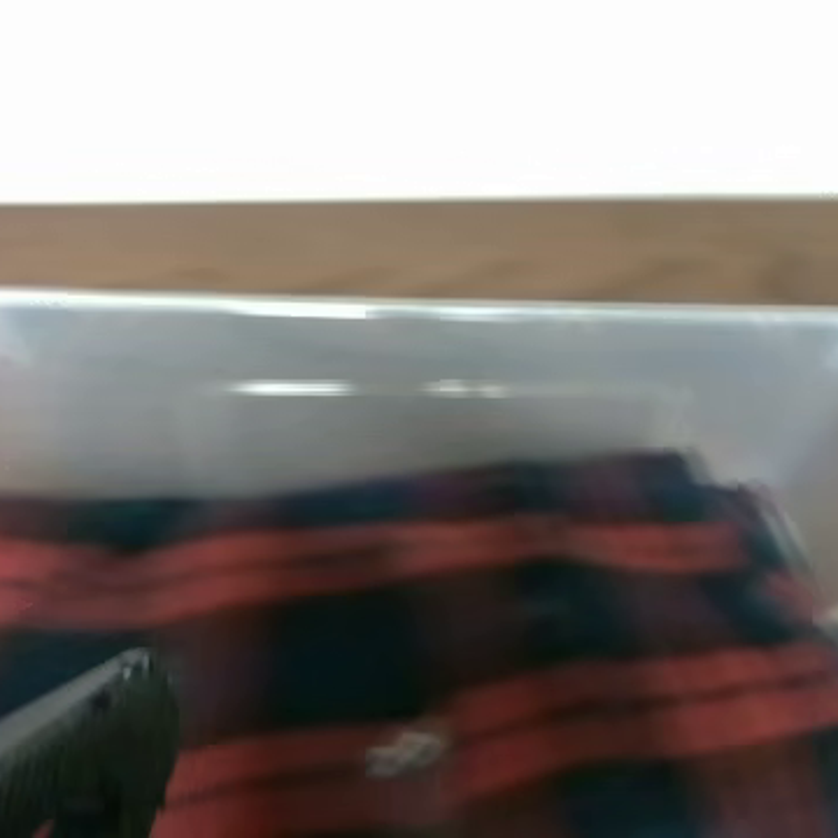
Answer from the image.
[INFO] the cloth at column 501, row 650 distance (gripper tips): 12.2 cm.
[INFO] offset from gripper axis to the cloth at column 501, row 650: Left: 0.4 cm, down: 8.0 cm.
